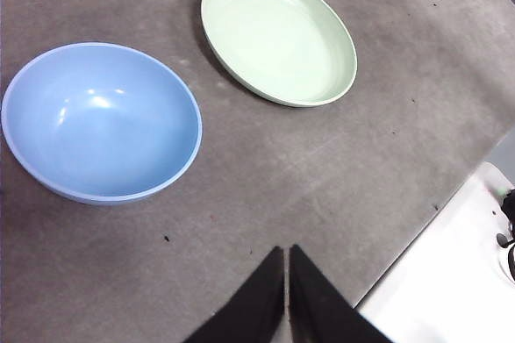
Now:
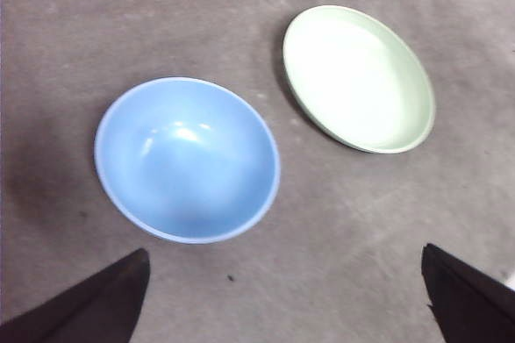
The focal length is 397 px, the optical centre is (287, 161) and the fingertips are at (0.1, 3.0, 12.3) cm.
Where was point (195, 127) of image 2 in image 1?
[109, 93]
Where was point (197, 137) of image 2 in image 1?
[113, 103]
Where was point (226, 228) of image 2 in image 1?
[152, 184]
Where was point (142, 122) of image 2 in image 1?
[51, 92]
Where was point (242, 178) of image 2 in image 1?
[163, 139]
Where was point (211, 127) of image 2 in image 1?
[126, 92]
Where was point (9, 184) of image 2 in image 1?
out of view
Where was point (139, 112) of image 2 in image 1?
[46, 82]
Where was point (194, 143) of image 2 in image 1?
[111, 110]
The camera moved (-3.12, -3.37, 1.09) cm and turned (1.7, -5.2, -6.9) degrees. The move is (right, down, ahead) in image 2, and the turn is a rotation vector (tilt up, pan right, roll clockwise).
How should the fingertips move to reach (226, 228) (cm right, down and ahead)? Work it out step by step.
In image 1: (152, 184)
Lens distortion: small
Without the rotation = (152, 184) rotated by (-1.7, 5.2, 6.9) degrees = (188, 181)
Shift in y = 181 - 228 = -47 px
Pixels from centre = 181 - 161 = 20 px
Depth = (focal length × move down - pixels from centre × move ahead) / shift = (397 × (-3.37) - 20 × 1.09) / (-47) = (-1337.89 - 21.8) / (-47) = -1359.69 / (-47) = 28.9 cm
Right of the camera = (x - centre x) × depth / focal length = (226 - 287) × 28.9 / 397 = -4.4 cm
Down from the camera = (y - centre y) × depth / focal length = (228 - 161) × 28.9 / 397 = 4.9 cm
From the fingertips = (right, down, depth) - fingertips = (-4.4, 4.9, 28.9) - (0.1, 3.0, 12.3) = (-4.5, 1.9, 16.6) cm
Between the fingers? no
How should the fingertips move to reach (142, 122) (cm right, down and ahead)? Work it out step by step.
In image 1: (51, 92)
Lens distortion: small
Without the rotation = (51, 92) rotated by (-1.7, 5.2, 6.9) degrees = (107, 83)
Shift in y = 83 - 122 = -39 px
Pixels from centre = 83 - 161 = -78 px
Depth = (focal length × move down - pixels from centre × move ahead) / shift = (397 × (-3.37) - (-78) × 1.09) / (-39) = (-1337.89 - (-85.02)) / (-39) = -1252.87 / (-39) = 32.1 cm
Right of the camera = (x - centre x) × depth / focal length = (142 - 287) × 32.1 / 397 = -11.7 cm
Down from the camera = (y - centre y) × depth / focal length = (122 - 161) × 32.1 / 397 = -3.2 cm
From the fingertips = (right, down, depth) - fingertips = (-11.7, -3.2, 32.1) - (0.1, 3.0, 12.3) = (-11.8, -6.2, 19.8) cm
Between the fingers? no
